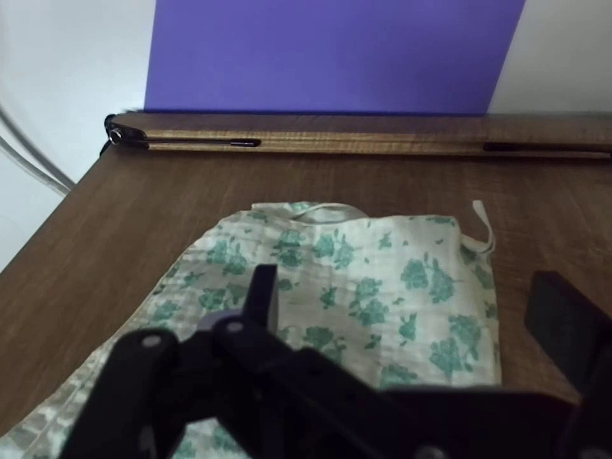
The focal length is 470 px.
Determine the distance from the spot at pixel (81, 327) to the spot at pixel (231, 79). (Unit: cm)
21.9
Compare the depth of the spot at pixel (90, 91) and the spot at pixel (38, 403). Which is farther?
spot at pixel (90, 91)
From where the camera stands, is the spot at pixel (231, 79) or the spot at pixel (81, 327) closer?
spot at pixel (81, 327)
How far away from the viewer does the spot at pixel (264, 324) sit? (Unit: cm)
12.5
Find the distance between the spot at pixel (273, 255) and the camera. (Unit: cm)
24.4
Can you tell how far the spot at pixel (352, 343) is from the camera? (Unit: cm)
20.3
